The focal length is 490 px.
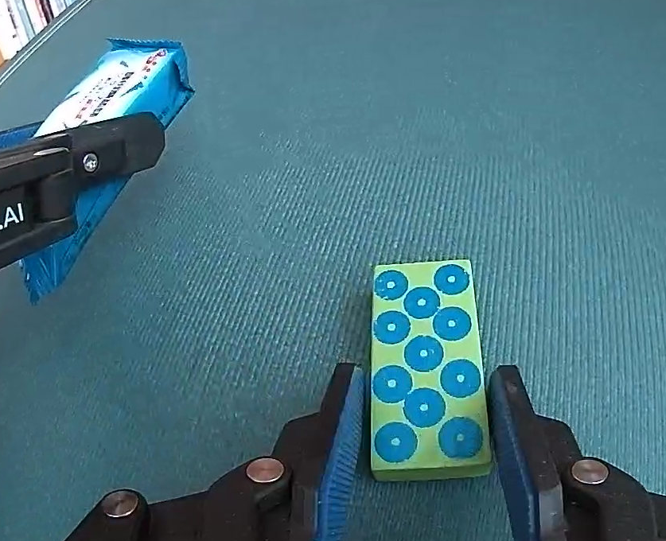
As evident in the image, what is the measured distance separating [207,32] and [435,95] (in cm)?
18.8

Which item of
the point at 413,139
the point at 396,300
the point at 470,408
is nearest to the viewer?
the point at 470,408

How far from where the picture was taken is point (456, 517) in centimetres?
10.8

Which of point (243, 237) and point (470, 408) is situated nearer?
point (470, 408)

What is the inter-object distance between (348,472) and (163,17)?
0.39 metres

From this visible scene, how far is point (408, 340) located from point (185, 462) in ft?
0.24

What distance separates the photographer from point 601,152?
171 millimetres

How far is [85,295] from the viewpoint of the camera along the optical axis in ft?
0.59

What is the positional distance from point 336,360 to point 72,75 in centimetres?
32.9

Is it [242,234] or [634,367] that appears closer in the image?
[634,367]

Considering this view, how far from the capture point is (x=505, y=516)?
0.344ft

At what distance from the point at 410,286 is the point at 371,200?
0.178 ft

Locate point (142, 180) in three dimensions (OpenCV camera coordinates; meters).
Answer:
(-0.091, -0.040, 0.216)

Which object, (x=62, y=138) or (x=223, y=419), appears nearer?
(x=62, y=138)

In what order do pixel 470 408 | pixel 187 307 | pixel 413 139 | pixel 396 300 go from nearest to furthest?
pixel 470 408
pixel 396 300
pixel 187 307
pixel 413 139

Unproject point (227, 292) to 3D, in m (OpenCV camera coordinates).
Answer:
(-0.036, 0.008, 0.166)

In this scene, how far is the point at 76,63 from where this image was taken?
33.9 cm

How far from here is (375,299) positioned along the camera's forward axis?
0.439 ft

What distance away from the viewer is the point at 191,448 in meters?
0.13

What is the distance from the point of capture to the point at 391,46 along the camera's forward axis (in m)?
0.25

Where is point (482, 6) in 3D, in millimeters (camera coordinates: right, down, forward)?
(87, -164, 261)

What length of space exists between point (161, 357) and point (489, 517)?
0.11 metres

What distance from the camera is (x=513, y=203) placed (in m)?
0.16
